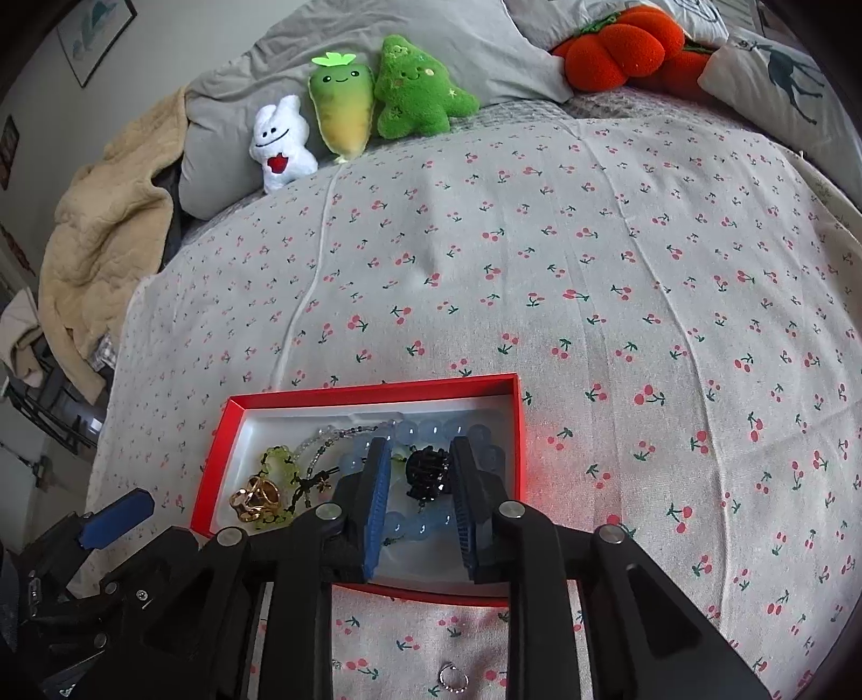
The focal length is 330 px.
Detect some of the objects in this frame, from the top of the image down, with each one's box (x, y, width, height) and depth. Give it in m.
1. green star plush toy: [374, 34, 105, 105]; 0.383 m
2. green carrot plush toy: [309, 52, 65, 111]; 0.389 m
3. white plush toy: [249, 95, 69, 99]; 0.444 m
4. red and white box: [191, 374, 334, 232]; 0.119 m

